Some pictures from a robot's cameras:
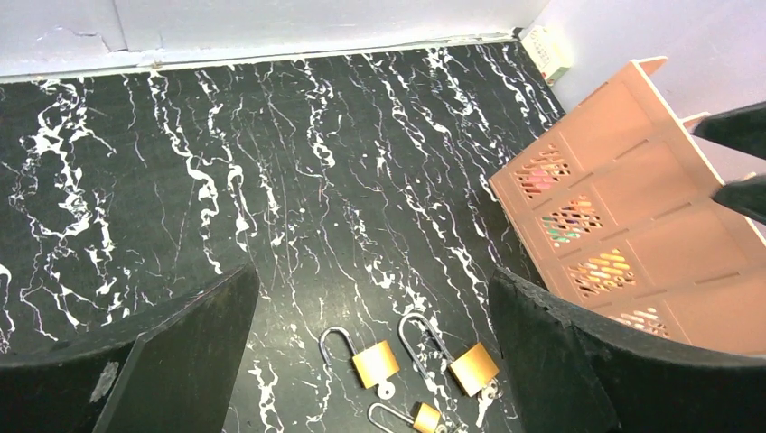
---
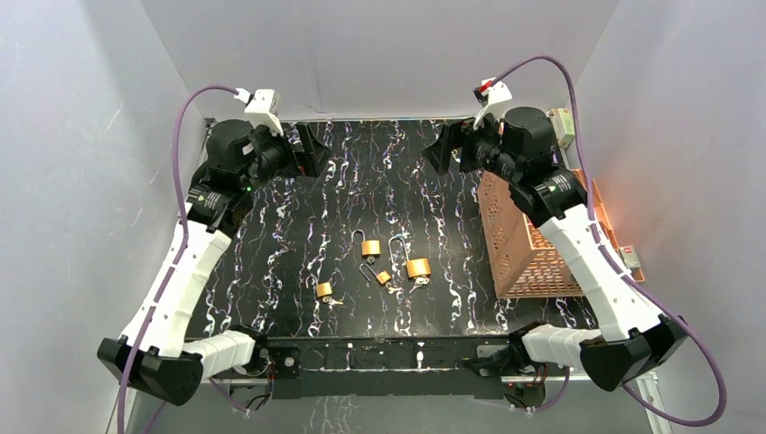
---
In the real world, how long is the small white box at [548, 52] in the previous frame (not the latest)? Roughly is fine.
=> 5 in.
